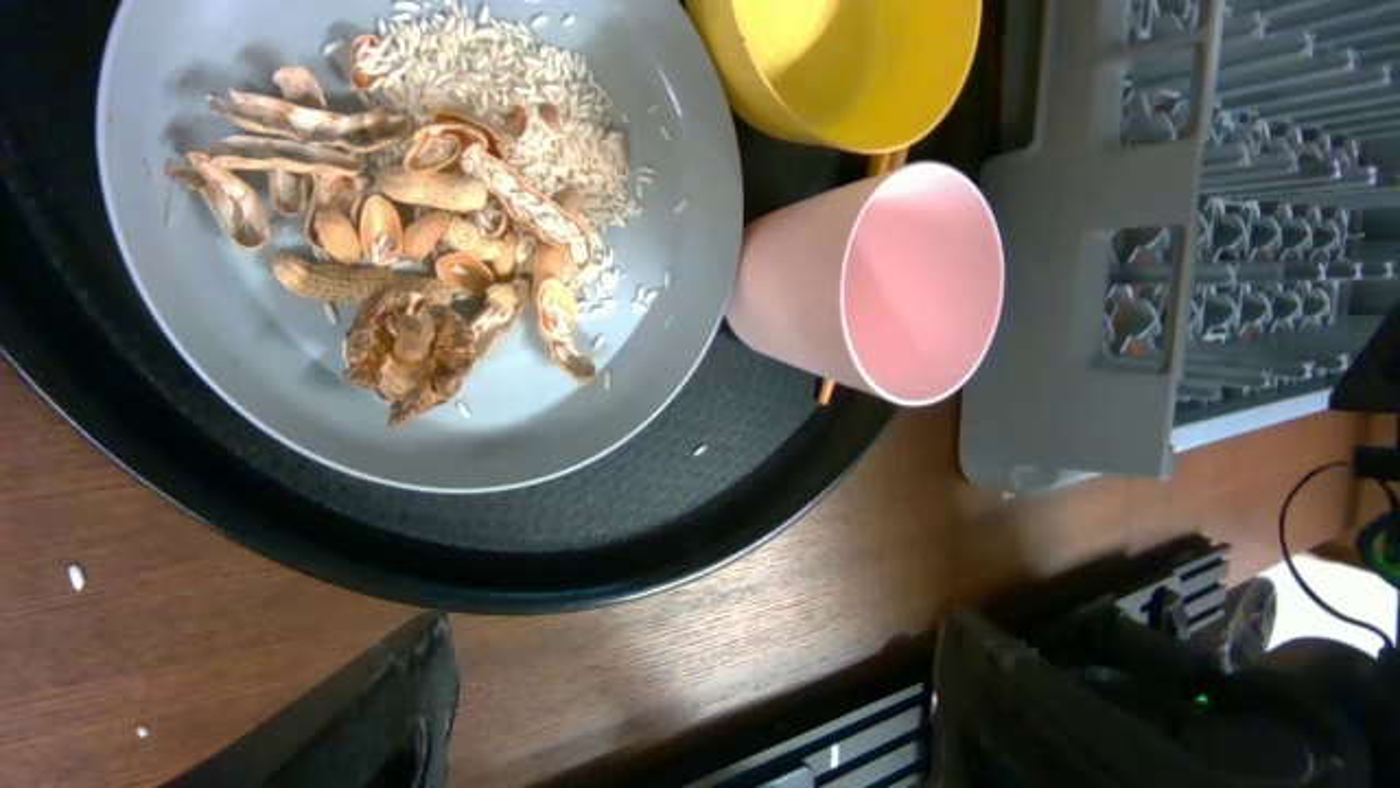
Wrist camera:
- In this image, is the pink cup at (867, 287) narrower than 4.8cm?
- Nope
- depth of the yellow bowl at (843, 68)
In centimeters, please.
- 29.8cm
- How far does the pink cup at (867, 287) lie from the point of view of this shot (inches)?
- 11.4in
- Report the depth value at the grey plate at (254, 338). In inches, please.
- 7.8in
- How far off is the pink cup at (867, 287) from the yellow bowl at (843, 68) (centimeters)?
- 9.5cm
